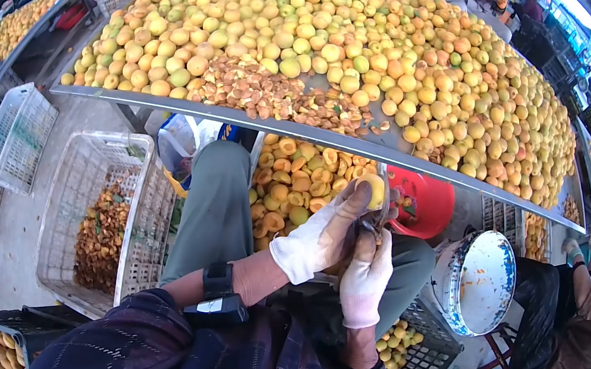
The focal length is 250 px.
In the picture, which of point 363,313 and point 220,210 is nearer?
point 363,313

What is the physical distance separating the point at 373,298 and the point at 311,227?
0.389 ft

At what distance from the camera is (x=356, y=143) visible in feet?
1.477

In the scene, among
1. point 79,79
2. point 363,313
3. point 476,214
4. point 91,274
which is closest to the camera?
point 363,313

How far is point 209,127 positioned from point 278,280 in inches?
27.02

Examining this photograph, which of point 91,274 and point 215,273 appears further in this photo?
point 91,274

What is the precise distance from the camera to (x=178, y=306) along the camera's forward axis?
9.52 inches

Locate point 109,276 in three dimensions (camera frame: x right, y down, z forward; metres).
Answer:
(-0.628, 0.330, 0.630)

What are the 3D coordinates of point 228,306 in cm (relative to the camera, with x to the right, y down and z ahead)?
(-6.7, 12.9, 23.0)

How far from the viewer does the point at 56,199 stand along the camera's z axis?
1.645 ft

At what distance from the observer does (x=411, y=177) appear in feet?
3.157

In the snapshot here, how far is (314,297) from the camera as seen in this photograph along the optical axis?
49.9cm

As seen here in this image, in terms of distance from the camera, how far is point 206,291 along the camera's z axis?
0.260 m

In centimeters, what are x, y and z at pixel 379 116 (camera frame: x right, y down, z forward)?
(20.6, -16.2, 56.1)

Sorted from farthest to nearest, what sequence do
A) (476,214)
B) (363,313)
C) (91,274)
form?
(476,214)
(91,274)
(363,313)

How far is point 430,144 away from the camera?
1.645 ft

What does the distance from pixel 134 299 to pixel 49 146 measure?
51.22 inches

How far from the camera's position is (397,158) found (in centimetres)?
45.8

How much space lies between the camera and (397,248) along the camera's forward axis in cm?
44.3

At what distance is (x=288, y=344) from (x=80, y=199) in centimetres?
84.9

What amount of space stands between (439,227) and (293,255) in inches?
27.60

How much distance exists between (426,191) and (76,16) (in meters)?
2.636

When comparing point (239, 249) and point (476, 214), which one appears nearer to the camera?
point (239, 249)
